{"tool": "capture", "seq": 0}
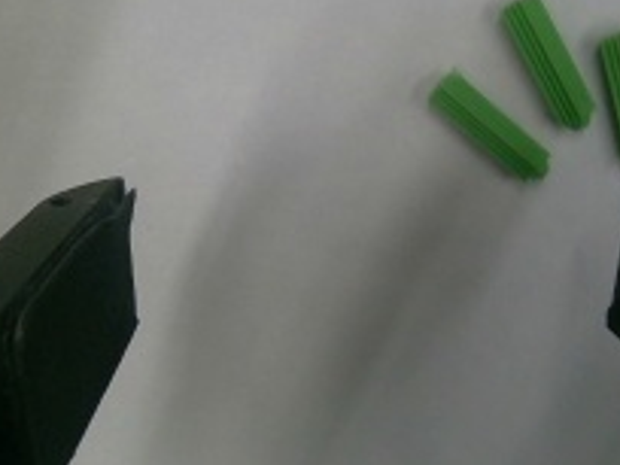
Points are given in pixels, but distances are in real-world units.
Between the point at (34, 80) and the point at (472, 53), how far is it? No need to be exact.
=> 9 cm.
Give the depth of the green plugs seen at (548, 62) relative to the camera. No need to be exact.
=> 12 cm.
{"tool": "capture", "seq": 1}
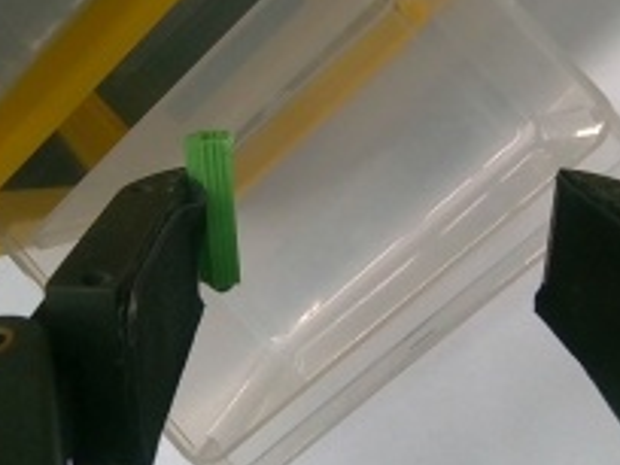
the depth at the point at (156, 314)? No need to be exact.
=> 8 cm.
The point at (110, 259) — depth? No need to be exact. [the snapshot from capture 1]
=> 8 cm.
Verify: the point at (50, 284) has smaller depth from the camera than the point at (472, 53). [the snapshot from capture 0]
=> Yes.
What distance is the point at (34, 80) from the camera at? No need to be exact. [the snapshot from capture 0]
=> 13 cm.
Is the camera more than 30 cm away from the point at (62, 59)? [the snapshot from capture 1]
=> No.
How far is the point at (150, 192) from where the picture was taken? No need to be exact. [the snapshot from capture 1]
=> 10 cm.
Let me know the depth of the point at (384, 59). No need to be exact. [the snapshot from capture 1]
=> 32 cm.
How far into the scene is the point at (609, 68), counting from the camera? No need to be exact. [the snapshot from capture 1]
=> 31 cm.
